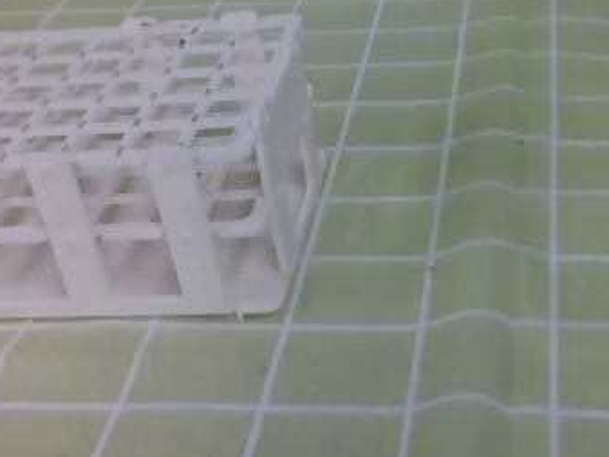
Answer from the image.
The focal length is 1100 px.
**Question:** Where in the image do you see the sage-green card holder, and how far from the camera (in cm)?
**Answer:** not in frame

**Question:** What's the distance from my viewpoint to the spot at (320, 130) in cm?
**Answer:** 48.8 cm

**Question:** does the spot at (468, 425) exceed 40 cm in distance from the camera
True or false?
**Answer:** false

